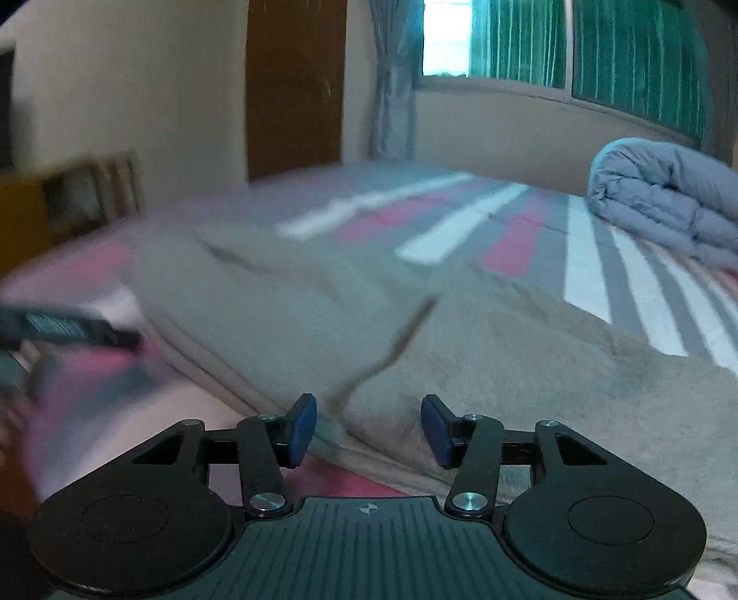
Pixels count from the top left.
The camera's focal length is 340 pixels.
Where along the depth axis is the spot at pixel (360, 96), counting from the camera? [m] approximately 1.669 m
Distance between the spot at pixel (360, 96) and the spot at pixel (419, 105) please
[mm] approximately 347 mm
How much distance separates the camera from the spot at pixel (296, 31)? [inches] approximately 64.3 in
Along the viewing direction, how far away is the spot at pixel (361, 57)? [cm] approximately 157.6 cm
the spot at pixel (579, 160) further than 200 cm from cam nope
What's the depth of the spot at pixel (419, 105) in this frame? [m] approximately 1.594 m
